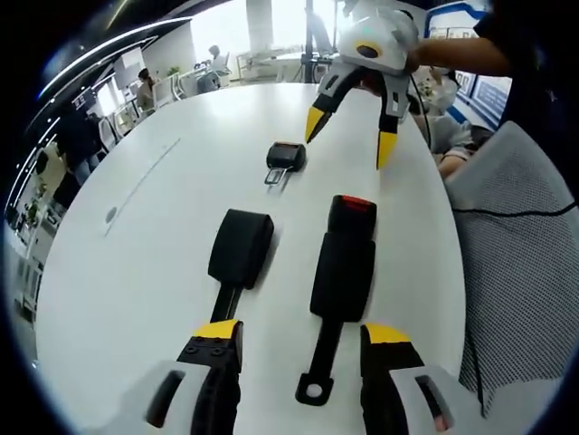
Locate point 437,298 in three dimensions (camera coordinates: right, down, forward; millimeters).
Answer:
(156, 74, 162)

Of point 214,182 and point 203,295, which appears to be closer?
point 203,295

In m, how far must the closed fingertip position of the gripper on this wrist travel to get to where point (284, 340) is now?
0.056

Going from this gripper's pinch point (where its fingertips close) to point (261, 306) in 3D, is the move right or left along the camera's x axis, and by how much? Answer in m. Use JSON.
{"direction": "left", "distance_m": 0.038}

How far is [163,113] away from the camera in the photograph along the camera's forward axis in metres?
0.549

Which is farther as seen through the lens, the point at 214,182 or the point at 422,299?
the point at 214,182

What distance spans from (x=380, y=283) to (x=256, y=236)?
0.432 feet

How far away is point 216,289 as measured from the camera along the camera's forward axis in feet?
0.592

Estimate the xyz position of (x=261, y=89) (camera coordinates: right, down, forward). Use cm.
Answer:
(-12.5, -49.6, 52.5)

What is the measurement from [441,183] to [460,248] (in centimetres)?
12.2

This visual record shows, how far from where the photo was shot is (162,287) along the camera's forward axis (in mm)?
178

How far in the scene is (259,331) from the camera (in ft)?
0.520

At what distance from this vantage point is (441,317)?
0.492 ft

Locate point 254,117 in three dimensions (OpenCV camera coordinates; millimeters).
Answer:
(-98, -265, 380)

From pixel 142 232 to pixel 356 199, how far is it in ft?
0.985

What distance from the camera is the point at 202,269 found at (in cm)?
19.2

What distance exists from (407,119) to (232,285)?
0.549 m

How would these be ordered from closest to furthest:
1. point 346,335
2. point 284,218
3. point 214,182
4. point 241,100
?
point 346,335 < point 284,218 < point 214,182 < point 241,100

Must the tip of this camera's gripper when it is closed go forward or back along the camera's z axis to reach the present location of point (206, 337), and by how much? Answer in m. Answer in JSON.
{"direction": "back", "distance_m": 0.036}

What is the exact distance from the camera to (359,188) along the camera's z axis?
245 millimetres

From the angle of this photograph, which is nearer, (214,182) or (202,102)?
(214,182)

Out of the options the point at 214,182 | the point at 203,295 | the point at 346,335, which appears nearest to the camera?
the point at 346,335

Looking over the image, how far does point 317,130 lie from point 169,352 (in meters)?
0.317

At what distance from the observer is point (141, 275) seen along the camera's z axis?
7.26 inches

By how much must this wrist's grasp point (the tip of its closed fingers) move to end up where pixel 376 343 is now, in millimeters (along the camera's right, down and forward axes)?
(36, -4, -38)

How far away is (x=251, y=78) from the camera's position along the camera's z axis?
112.74 inches

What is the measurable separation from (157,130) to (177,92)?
2.562 meters
